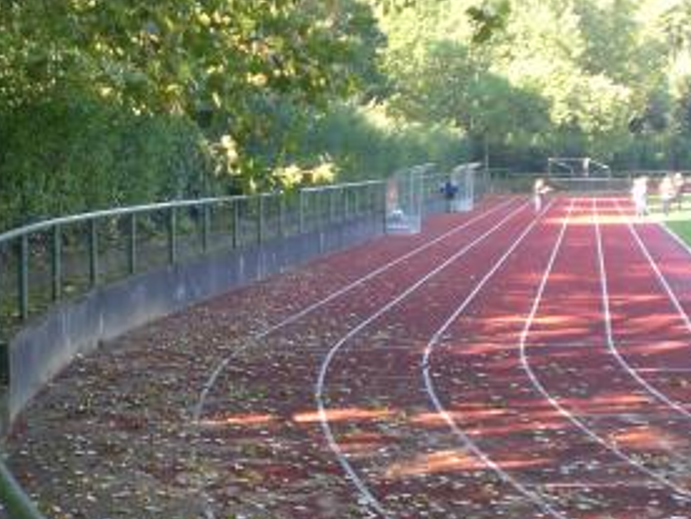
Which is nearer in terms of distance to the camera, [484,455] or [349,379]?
[484,455]

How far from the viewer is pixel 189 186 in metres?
26.3

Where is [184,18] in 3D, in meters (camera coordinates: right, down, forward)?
(-1.36, -2.02, 12.09)

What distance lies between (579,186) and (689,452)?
6594cm

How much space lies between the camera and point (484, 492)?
1035cm

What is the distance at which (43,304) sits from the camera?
14.8m

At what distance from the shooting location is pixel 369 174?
4213 centimetres

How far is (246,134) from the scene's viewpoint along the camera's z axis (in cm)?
1257

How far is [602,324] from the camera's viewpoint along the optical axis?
21.5m

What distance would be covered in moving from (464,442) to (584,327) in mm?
9198

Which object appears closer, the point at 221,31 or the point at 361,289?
the point at 221,31

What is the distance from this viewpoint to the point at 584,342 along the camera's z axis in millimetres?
19310

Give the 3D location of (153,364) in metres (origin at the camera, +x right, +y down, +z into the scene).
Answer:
(-2.08, 1.14, 15.53)

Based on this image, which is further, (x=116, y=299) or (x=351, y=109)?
(x=351, y=109)

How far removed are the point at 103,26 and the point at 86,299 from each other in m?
4.75

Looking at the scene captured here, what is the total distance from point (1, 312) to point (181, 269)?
7367 mm

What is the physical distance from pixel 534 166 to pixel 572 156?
9.43 feet

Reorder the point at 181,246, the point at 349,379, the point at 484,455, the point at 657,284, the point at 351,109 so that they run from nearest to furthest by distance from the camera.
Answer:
the point at 484,455, the point at 349,379, the point at 181,246, the point at 657,284, the point at 351,109

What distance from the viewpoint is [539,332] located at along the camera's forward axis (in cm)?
2034

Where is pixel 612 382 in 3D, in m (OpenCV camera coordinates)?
(2.87, 1.33, 15.86)

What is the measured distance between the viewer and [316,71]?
40.1 feet

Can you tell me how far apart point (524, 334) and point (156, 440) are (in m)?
9.32

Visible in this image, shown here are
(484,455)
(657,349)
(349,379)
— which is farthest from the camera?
(657,349)
